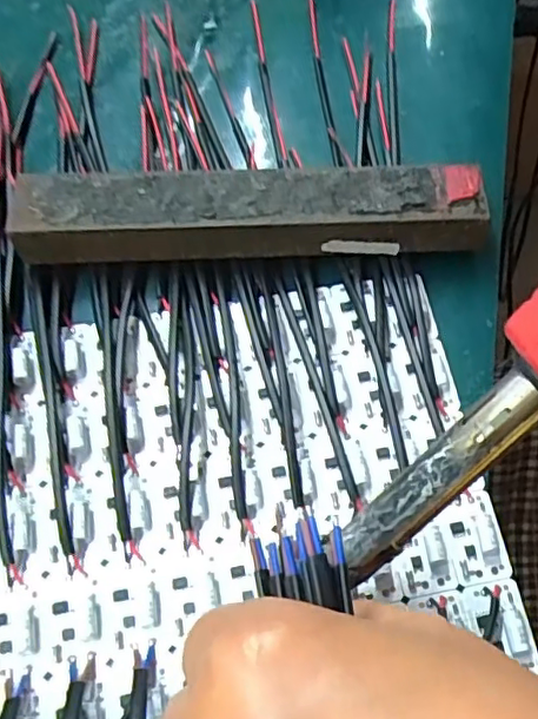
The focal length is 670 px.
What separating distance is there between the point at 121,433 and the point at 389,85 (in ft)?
0.740

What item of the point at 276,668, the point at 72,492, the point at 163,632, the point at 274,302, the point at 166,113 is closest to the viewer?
the point at 276,668

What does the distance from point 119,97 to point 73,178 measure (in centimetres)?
8.9

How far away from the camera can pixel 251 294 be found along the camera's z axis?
29.9 centimetres

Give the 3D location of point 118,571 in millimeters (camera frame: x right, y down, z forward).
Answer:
(-52, 74, 235)

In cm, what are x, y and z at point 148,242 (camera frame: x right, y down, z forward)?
(-4.6, -4.4, 30.0)

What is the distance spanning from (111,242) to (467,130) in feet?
0.591

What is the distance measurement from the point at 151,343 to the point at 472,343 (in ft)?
0.427

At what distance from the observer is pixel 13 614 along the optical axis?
0.231 metres

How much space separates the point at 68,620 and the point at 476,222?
0.216m

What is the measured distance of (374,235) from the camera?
29.0cm

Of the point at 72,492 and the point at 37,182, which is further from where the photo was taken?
the point at 37,182

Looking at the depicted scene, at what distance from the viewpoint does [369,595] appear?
217mm

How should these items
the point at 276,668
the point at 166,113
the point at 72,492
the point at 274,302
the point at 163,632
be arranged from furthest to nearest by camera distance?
the point at 166,113
the point at 274,302
the point at 72,492
the point at 163,632
the point at 276,668

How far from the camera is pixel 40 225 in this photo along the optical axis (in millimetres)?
300

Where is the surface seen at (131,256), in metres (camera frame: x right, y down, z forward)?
(-0.054, -0.039, 0.307)

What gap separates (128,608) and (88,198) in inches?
6.55

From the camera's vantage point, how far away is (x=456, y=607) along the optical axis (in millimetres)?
211

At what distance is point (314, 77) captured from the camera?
0.374m

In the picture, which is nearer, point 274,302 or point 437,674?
point 437,674

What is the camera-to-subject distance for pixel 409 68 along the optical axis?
14.66 inches

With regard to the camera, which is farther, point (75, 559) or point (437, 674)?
point (75, 559)

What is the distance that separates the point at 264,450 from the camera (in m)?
0.256
